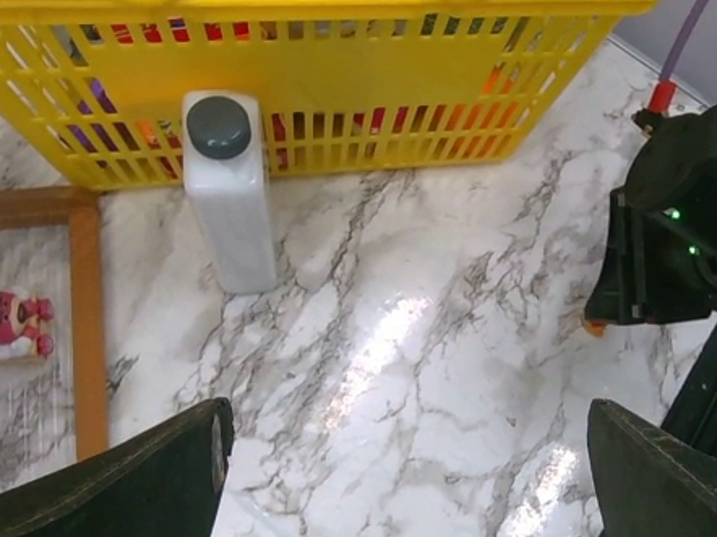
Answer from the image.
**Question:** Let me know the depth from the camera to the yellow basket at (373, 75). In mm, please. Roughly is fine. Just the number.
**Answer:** 427

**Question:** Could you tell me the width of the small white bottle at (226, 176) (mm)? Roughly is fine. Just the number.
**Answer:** 47

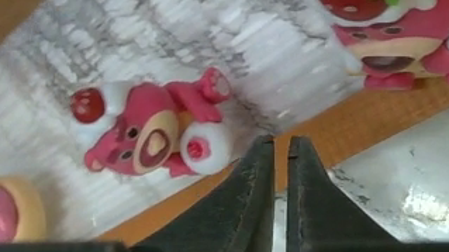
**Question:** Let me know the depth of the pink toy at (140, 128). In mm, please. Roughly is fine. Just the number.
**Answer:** 200

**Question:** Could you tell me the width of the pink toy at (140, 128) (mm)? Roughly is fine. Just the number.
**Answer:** 32

